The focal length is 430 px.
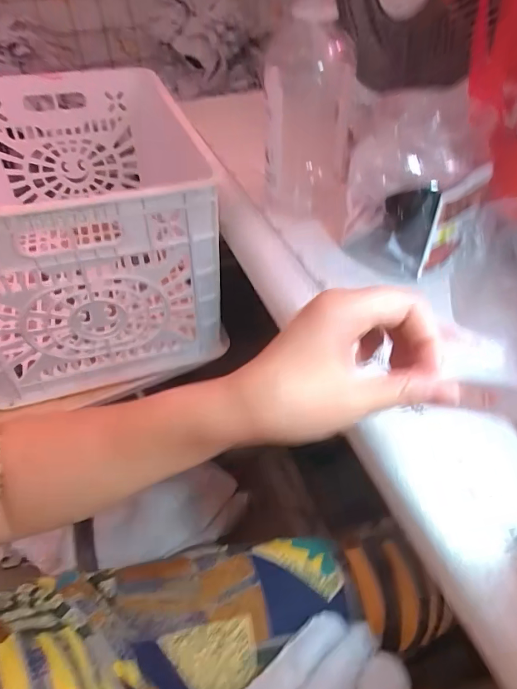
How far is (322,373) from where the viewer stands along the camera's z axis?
0.690 feet

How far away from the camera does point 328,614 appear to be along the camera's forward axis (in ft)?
1.143

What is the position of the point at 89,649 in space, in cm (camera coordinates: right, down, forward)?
(-13.0, 23.4, 32.6)

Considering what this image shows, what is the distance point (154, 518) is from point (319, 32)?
30.27 inches

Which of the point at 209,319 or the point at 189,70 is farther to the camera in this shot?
the point at 189,70

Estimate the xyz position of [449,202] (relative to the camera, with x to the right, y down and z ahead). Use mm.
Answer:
(154, -115, 345)

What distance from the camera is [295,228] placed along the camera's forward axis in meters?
0.471

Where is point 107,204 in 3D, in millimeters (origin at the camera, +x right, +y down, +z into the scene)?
(-150, -140, 427)

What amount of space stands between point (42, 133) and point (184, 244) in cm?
47.0

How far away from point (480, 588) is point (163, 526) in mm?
659

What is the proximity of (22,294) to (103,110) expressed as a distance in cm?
46.8

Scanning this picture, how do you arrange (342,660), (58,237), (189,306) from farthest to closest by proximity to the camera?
(189,306), (58,237), (342,660)

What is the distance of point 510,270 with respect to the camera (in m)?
0.362

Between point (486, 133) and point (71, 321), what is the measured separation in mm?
469

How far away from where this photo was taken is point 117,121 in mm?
794

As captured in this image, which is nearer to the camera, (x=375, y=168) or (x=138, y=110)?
(x=375, y=168)

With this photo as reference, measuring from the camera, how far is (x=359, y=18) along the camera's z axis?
74.1cm

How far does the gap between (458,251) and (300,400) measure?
11.27 inches

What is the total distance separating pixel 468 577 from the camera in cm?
24.2

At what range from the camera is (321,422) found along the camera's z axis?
209 millimetres

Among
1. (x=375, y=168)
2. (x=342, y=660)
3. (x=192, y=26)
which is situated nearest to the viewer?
(x=342, y=660)

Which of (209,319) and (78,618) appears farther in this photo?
(209,319)

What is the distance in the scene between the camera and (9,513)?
0.284m
